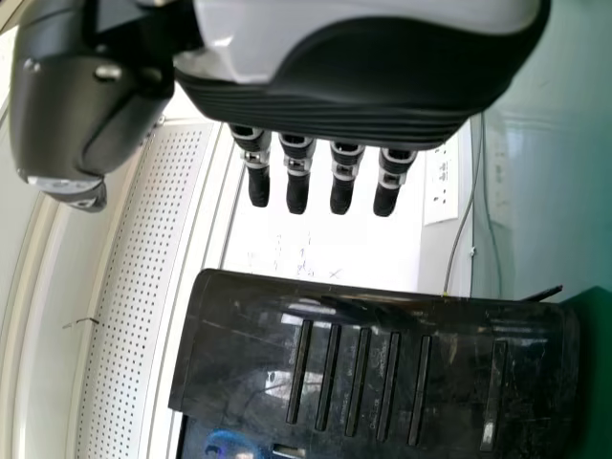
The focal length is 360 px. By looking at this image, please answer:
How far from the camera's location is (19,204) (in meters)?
0.65

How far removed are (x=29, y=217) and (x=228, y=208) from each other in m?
0.51

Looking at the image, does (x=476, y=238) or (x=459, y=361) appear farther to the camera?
(x=476, y=238)

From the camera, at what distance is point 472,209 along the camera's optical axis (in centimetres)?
67.0

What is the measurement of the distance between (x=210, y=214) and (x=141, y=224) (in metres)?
0.23

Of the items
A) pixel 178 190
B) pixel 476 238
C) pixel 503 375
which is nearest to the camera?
pixel 503 375

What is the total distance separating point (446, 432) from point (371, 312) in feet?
0.28

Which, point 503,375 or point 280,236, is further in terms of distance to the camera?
point 280,236

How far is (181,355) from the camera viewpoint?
0.740 ft

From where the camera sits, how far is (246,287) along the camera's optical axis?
239mm

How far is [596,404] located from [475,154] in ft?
2.02

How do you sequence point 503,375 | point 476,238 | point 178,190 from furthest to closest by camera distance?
point 178,190 > point 476,238 > point 503,375

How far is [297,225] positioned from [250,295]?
55.7cm

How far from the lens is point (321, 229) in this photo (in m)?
0.77

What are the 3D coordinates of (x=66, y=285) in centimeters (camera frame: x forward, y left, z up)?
(75.9, 67.8, -15.6)

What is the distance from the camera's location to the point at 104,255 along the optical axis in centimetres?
88.0

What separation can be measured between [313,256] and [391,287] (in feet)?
0.59

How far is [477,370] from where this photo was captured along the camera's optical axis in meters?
0.19

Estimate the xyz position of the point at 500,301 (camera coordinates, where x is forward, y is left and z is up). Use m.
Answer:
(0.206, -0.105, -0.048)

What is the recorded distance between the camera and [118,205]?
2.997 feet

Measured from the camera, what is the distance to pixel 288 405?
0.20m

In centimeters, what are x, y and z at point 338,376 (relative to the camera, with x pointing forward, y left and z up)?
(20.6, -0.4, -9.3)

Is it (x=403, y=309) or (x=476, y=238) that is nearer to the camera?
(x=403, y=309)
